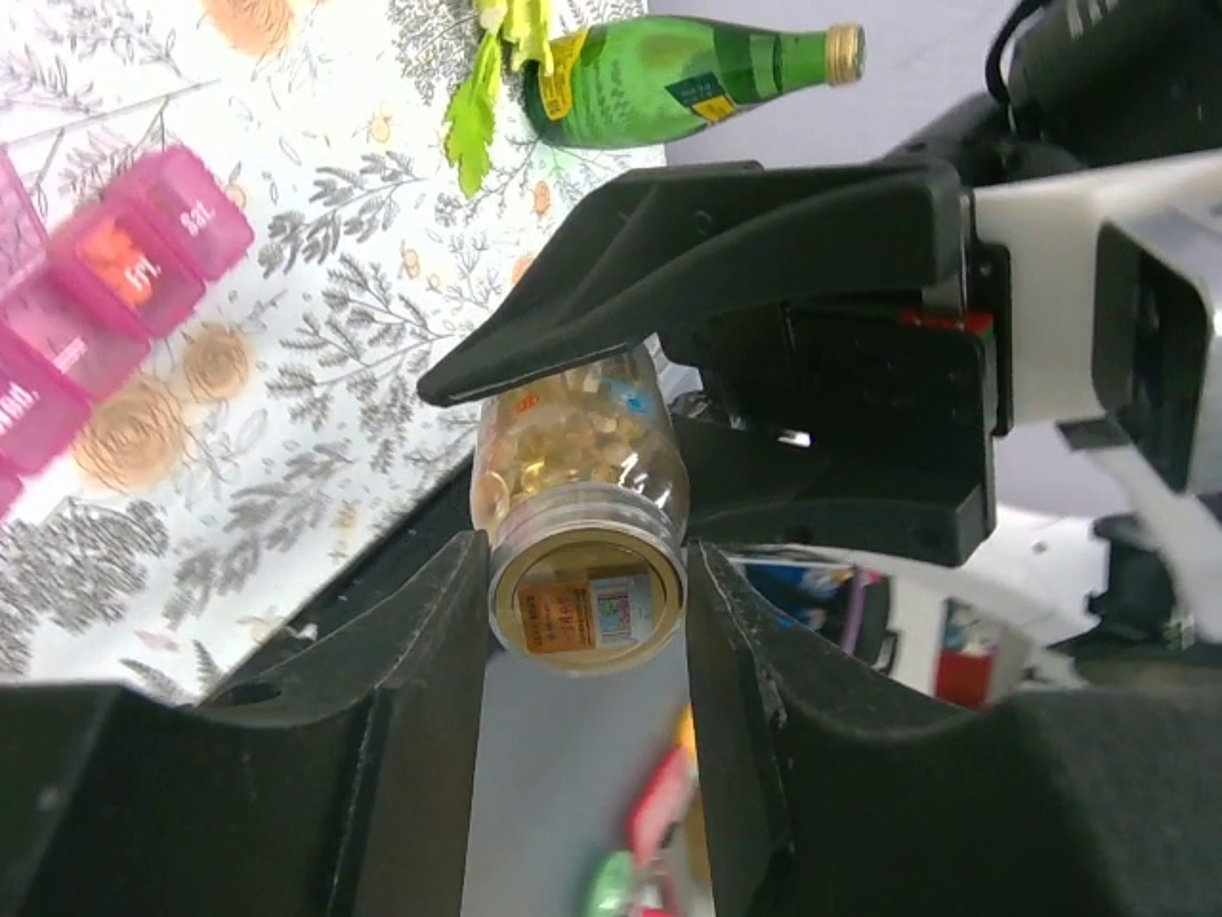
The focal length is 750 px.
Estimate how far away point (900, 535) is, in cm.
18.8
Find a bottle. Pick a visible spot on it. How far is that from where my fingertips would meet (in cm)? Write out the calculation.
Where the fingertips would meet: at (589, 556), depth ≈ 14.9 cm
Bottle: at (642, 81), depth ≈ 40.8 cm
Forward = object depth - fingertip depth = 40.8 - 14.9 = 25.9 cm
Right of the fingertips ≈ 2.7 cm
Down from the fingertips ≈ -22.9 cm
Distance = √(forward² + right² + down²) = √(25.9² + 2.7² + (-22.9)²) = 34.7 cm
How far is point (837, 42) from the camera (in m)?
0.372
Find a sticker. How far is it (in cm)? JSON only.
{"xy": [566, 48], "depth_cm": 42.1}
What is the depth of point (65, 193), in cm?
23.5
